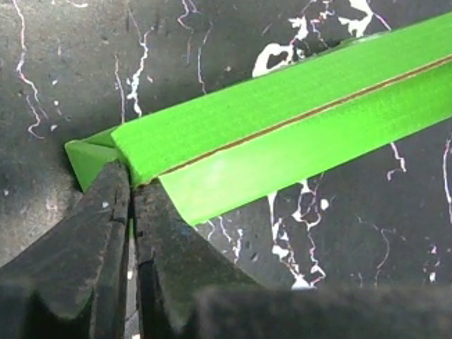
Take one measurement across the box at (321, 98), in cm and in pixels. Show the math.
Actual span ≈ 3.0 cm
Edge pixels: (308, 60), (345, 163)
Apparent span = √((345 − 308)² + (163 − 60)²) = 109 px
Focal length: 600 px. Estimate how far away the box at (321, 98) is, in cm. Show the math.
Depth = focal length × actual span ÷ apparent span = 600 × 3.0 ÷ 109 = 16.5 cm
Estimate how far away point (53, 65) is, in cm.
22.1
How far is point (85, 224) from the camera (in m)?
0.104
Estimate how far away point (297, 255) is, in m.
0.260
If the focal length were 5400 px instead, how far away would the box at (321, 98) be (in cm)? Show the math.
Depth = focal length × actual span ÷ apparent span = 5400 × 3.0 ÷ 109 = 148.6 cm
